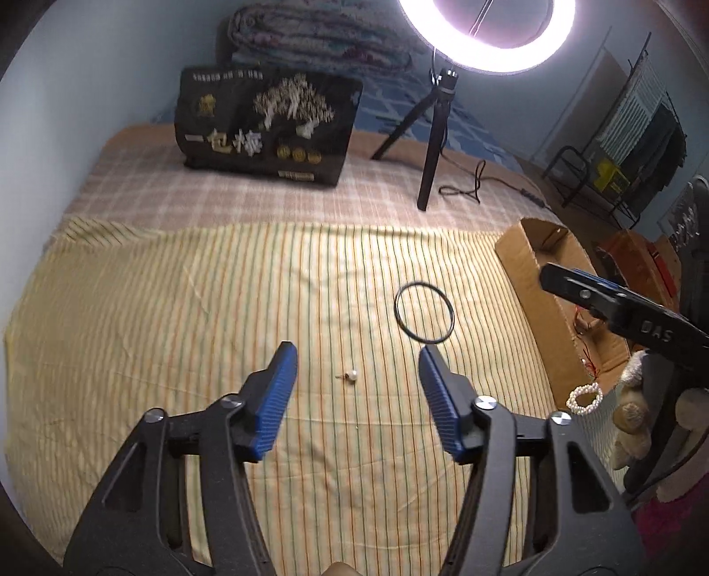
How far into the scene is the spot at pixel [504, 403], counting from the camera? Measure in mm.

232 millimetres.

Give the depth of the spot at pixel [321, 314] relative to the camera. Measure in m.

0.243 metres.

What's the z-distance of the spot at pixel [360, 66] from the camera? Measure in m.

0.804 metres.

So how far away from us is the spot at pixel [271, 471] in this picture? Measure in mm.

160 millimetres.

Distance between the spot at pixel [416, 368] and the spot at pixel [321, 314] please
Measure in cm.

9.9 centimetres.

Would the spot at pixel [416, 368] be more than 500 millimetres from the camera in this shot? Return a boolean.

False

